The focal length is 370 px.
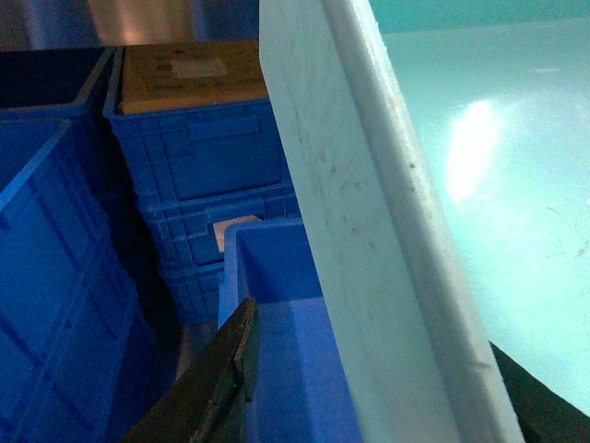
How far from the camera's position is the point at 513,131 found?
0.183 metres

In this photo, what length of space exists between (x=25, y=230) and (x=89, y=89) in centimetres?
29.9

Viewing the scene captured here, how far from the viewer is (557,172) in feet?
0.593

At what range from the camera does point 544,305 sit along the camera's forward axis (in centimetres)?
16.2

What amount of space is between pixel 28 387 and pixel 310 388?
32.2 cm

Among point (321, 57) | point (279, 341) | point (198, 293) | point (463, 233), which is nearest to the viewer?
point (321, 57)

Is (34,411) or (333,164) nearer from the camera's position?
(333,164)

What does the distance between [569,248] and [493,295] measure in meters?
0.046

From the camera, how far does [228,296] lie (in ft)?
1.442

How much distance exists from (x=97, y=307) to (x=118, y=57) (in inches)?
18.69

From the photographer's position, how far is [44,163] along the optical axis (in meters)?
0.417

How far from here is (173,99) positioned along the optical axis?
55.1cm

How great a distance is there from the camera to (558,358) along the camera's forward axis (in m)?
0.152

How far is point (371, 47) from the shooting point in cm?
5.6

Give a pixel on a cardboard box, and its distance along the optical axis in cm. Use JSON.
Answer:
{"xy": [194, 75], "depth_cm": 65.6}

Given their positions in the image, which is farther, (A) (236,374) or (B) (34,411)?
(B) (34,411)

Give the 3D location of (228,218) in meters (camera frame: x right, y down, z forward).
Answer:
(-0.126, -0.019, 0.629)

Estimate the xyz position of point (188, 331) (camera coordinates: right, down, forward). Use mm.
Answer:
(-236, 210, 768)
